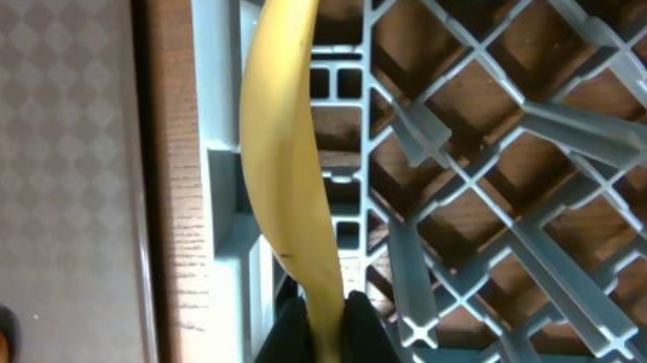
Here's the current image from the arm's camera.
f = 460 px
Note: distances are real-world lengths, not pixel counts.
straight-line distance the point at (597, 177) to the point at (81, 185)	23.4 cm.
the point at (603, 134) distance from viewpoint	12.8 cm.
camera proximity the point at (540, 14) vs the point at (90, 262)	The point at (540, 14).
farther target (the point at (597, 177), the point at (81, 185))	The point at (81, 185).
